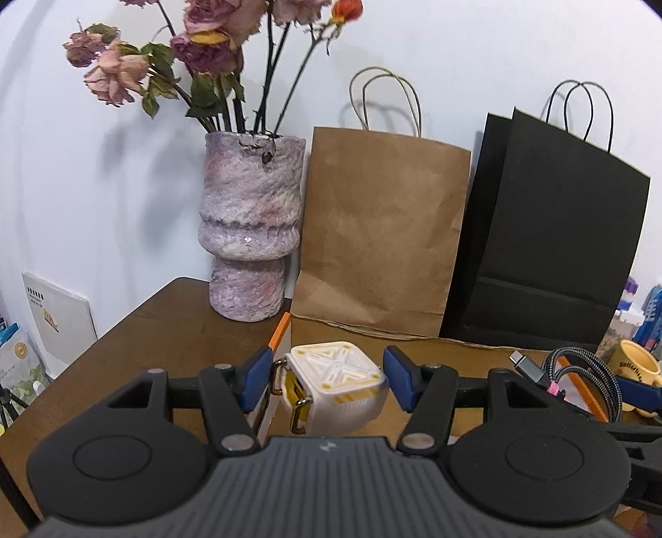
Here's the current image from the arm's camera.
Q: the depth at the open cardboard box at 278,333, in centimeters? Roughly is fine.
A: 27 centimeters
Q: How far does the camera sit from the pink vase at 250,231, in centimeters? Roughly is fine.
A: 34 centimeters
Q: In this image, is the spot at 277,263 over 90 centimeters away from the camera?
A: no
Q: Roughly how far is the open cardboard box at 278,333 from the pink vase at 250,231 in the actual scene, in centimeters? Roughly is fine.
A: 13 centimeters
